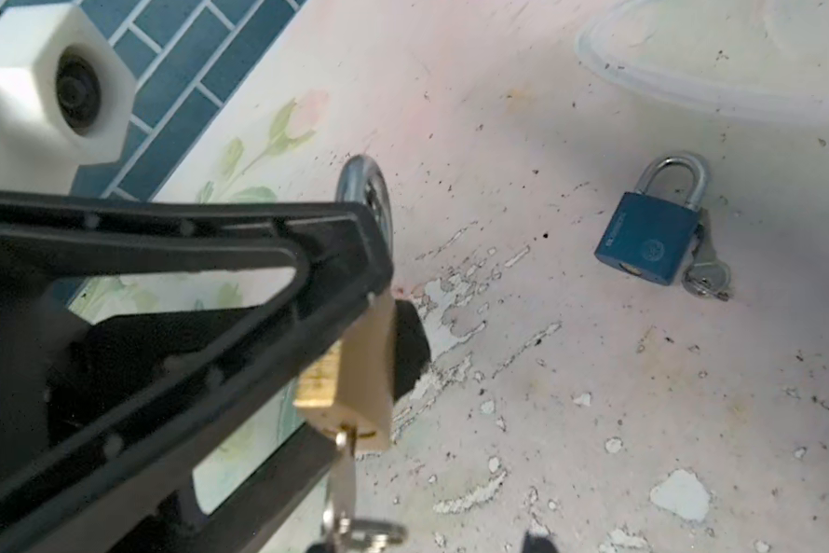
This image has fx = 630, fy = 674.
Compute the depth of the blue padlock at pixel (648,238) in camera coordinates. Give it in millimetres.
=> 297 millimeters
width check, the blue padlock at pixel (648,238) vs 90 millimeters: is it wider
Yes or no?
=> No
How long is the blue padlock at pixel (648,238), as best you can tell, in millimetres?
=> 67 millimeters
